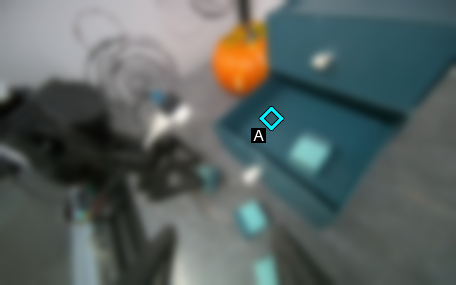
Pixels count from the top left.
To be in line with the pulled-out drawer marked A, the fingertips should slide 0.088 meters right.
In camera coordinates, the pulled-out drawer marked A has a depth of 0.300 meters.
